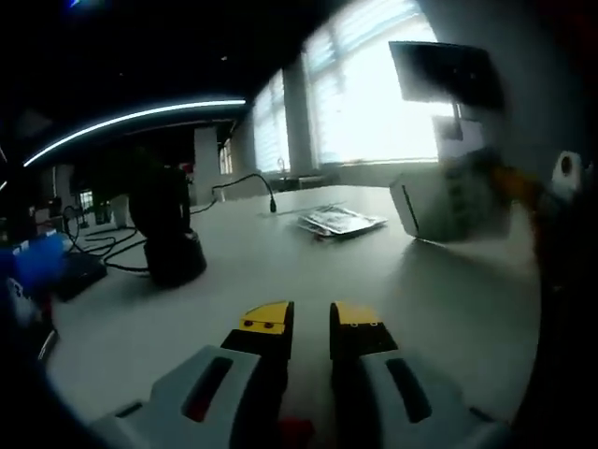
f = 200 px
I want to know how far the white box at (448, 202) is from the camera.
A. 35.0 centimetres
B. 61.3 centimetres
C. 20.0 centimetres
C. 20.0 centimetres

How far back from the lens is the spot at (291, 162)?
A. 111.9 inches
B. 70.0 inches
A. 111.9 inches

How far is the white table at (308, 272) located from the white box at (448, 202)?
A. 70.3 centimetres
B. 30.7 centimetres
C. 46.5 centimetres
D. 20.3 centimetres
D. 20.3 centimetres

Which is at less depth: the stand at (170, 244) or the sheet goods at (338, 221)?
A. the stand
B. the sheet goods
A. the stand

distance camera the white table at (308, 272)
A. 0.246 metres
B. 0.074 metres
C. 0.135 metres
A. 0.246 metres

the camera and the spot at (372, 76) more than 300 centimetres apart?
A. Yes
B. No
B. No

